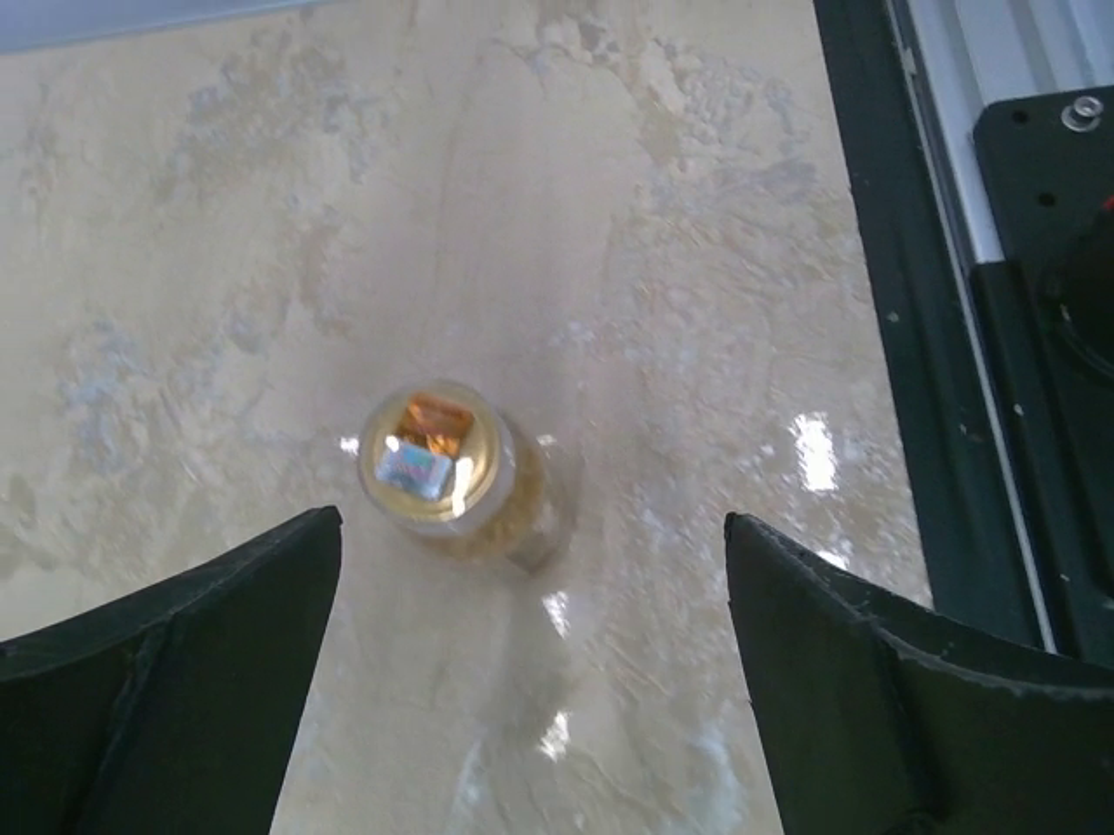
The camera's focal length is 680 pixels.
Operator: What's the gold lid at pixel (477, 461)'s width?
Robot: Approx. 0.038 metres.
Operator: depth from camera for the gold lid at pixel (477, 461)
Robot: Approx. 0.171 metres.
